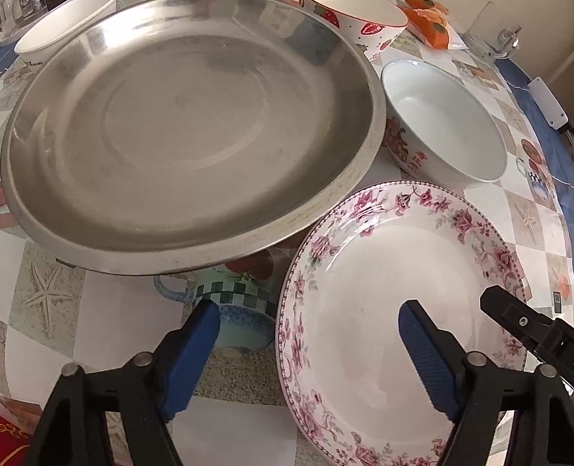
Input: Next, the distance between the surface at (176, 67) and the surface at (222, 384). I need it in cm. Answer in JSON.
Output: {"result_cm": 20.7}
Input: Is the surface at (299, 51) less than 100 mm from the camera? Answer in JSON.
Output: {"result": false}
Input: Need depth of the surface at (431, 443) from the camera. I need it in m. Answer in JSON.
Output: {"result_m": 0.113}
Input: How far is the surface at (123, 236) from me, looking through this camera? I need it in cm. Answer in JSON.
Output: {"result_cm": 11.4}
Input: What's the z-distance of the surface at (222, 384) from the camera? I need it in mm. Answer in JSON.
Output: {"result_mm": 126}
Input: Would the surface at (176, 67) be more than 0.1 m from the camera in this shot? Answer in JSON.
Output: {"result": true}
